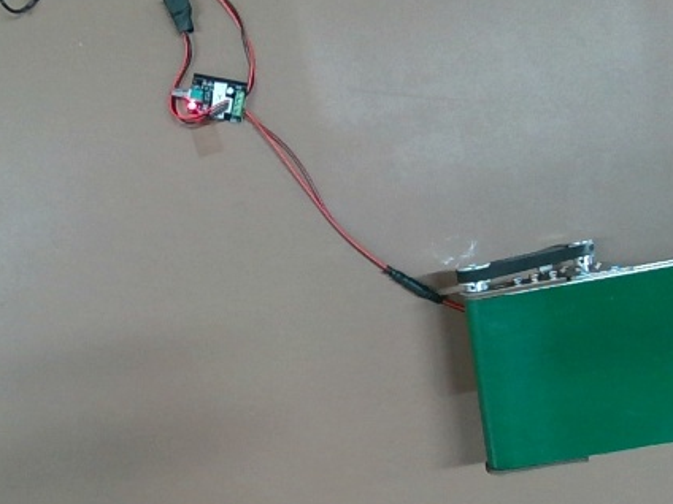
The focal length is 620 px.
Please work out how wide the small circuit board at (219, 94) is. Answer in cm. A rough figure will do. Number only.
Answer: 3
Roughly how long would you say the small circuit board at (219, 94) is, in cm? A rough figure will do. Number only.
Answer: 5
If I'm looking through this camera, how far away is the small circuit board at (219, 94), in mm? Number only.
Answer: 540
